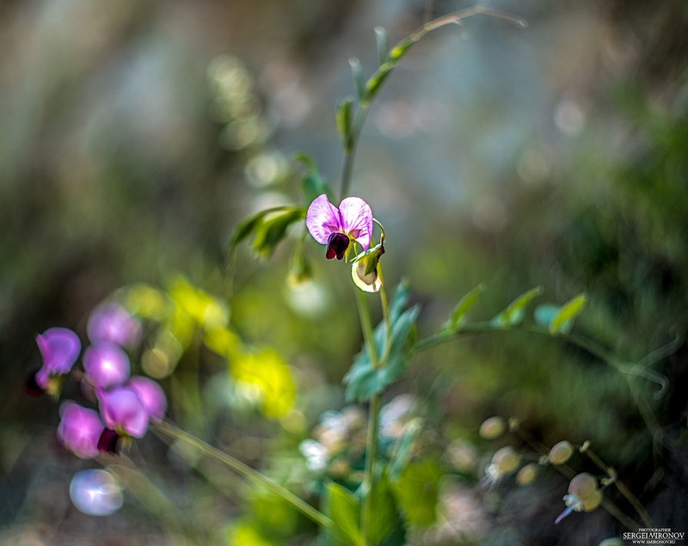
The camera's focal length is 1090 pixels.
Would the pink flower cluster go between two walls 0.02 metres apart? Reply YES or NO.
Answer:
NO
0.036 metres wide hole, the flower petal @ 79,429 pass or not
Reply YES or NO.
Answer:
YES
What would a ruler say the small green leaflet @ 395,355 is, lengthwise (m)? Reply in plain English.
Answer:
The actual length of the small green leaflet @ 395,355 is close to 0.034 metres.
From this vantage point, how far off is the pink flower cluster (m)? Reply in plain English.
Answer:
Judging by eye, the pink flower cluster is 0.376 metres from the camera.
closer to camera: the small green leaflet @ 395,355 or the flower petal @ 79,429? Reply in plain English.
Answer:
Between the flower petal @ 79,429 and the small green leaflet @ 395,355, the nearer to the camera turns out to be the small green leaflet.
